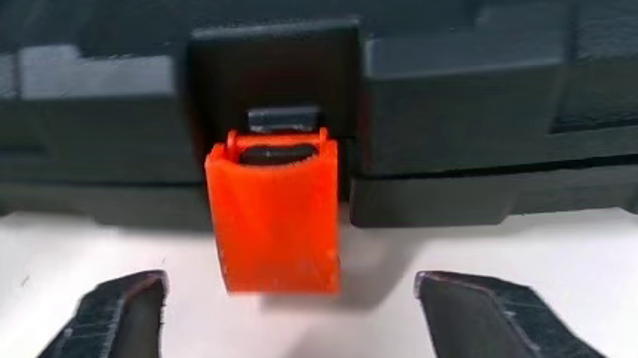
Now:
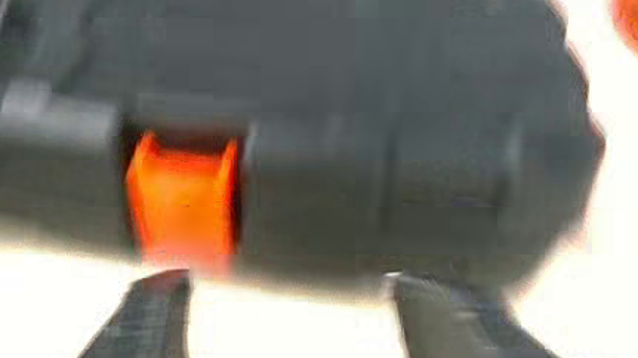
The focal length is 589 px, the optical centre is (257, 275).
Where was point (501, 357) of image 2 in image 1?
on the gripper
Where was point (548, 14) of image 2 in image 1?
out of view
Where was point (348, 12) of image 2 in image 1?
out of view
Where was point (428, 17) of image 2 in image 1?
out of view
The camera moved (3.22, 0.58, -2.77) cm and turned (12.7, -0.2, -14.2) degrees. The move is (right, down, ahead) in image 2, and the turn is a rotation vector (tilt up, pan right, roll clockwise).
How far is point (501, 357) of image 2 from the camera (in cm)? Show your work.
Match in image 1: it moves with the camera, so can't triangulate
Depth by eye ≈ 7.0 cm
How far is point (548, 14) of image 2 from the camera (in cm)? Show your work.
Match in image 1: out of view, so can't triangulate
Depth by eye ≈ 18.8 cm
